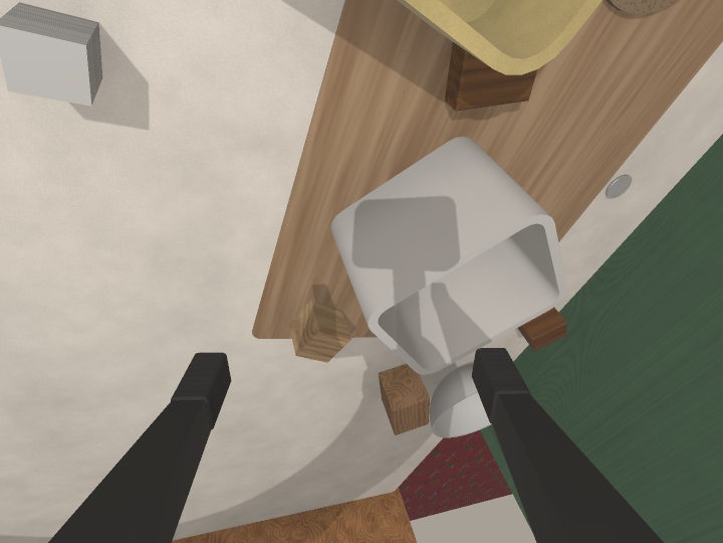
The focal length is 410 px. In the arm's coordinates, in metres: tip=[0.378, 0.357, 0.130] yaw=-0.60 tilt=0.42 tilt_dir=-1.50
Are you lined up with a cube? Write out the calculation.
Cube: at (319, 332)
Going straight down, the gripper lands at: (277, 135)
Offset right in the image ~ 0.007 m
Offset up in the image ~ -0.134 m
Image right, in the arm's axes = (cos(yaw), sin(yaw)) = (cos(-0.60), sin(-0.60)) = (0.825, -0.565)
Image up, in the arm's axes = (-sin(yaw), cos(yaw)) = (0.565, 0.825)
Move = offset right * image right + offset up * image up = 0.007 * (0.825, -0.565) + (-0.134) * (0.565, 0.825) = (-0.070, -0.115) m
Goal = tip + move = (0.378, 0.357) + (-0.070, -0.115) = (0.308, 0.242) m
Length of the move = sqrt((-0.070)**2 + (-0.115)**2) = 0.135 m
Lined up (within 0.02 m)? 0.135 >= 0.02, so no
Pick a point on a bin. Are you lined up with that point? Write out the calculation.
Bin: at (440, 237)
Going straight down, the gripper lands at: (277, 135)
Offset right in the image ~ 0.071 m
Offset up in the image ~ -0.034 m
Image right, in the arm's axes = (cos(yaw), sin(yaw)) = (cos(-0.60), sin(-0.60)) = (0.825, -0.565)
Image up, in the arm's axes = (-sin(yaw), cos(yaw)) = (0.565, 0.825)
Move = offset right * image right + offset up * image up = 0.071 * (0.825, -0.565) + (-0.034) * (0.565, 0.825) = (0.039, -0.068) m
Goal = tip + move = (0.378, 0.357) + (0.039, -0.068) = (0.417, 0.289) m
Length of the move = sqrt(0.039**2 + (-0.068)**2) = 0.078 m
Lined up (within 0.02 m)? 0.078 >= 0.02, so no
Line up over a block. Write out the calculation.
Block: at (50, 54)
Going straight down, the gripper lands at: (277, 135)
Offset right in the image ~ -0.075 m
Offset up in the image ~ 0.054 m
Image right, in the arm's axes = (cos(yaw), sin(yaw)) = (cos(-0.60), sin(-0.60)) = (0.825, -0.565)
Image up, in the arm's axes = (-sin(yaw), cos(yaw)) = (0.565, 0.825)
Move = offset right * image right + offset up * image up = -0.075 * (0.825, -0.565) + 0.054 * (0.565, 0.825) = (-0.031, 0.087) m
Goal = tip + move = (0.378, 0.357) + (-0.031, 0.087) = (0.347, 0.444) m
Length of the move = sqrt((-0.031)**2 + 0.087**2) = 0.092 m
Lined up before the move (within 0.02 m)? 0.092 >= 0.02, so no
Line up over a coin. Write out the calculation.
Coin: at (618, 186)
Going straight down, the gripper lands at: (277, 135)
Offset right in the image ~ 0.260 m
Offset up in the image ~ -0.077 m
Image right, in the arm's axes = (cos(yaw), sin(yaw)) = (cos(-0.60), sin(-0.60)) = (0.825, -0.565)
Image up, in the arm's axes = (-sin(yaw), cos(yaw)) = (0.565, 0.825)
Move = offset right * image right + offset up * image up = 0.260 * (0.825, -0.565) + (-0.077) * (0.565, 0.825) = (0.171, -0.210) m
Goal = tip + move = (0.378, 0.357) + (0.171, -0.210) = (0.549, 0.147) m
Length of the move = sqrt(0.171**2 + (-0.210)**2) = 0.271 m
Lined up before the move (within 0.02 m)? 0.271 >= 0.02, so no
